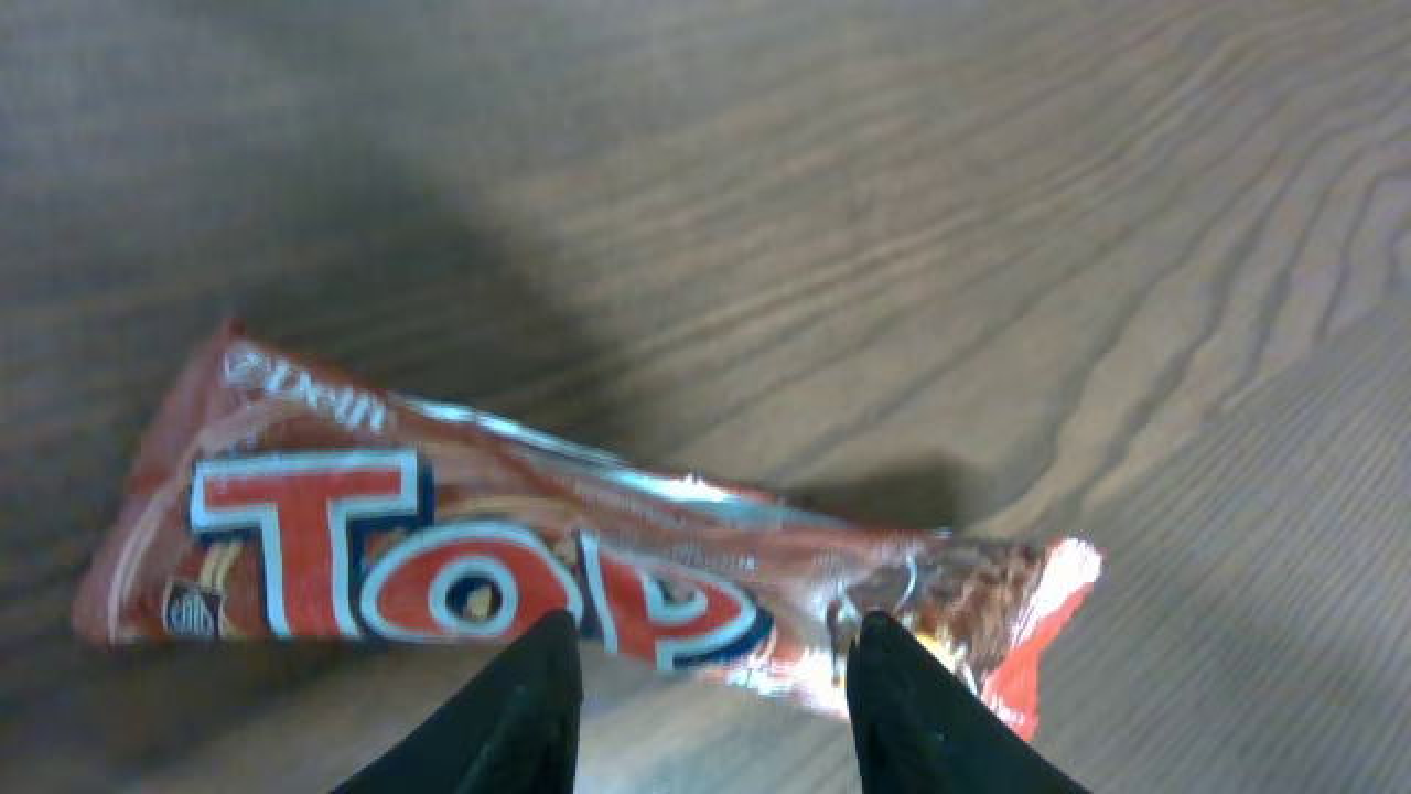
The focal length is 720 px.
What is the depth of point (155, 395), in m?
0.119
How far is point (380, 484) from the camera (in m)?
0.107
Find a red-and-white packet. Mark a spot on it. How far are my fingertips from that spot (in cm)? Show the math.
Where the fingertips would meet: at (702, 651), depth ≈ 9.5 cm
Red-and-white packet: at (349, 510), depth ≈ 10.5 cm
Forward = object depth − fingertip depth = 10.5 − 9.5 = 1.0 cm
Right of the fingertips ≈ -5.2 cm
Down from the fingertips ≈ -1.7 cm
Distance = √(forward² + right² + down²) = √(1.0² + (-5.2)² + (-1.7)²) = 5.6 cm
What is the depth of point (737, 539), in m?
0.136
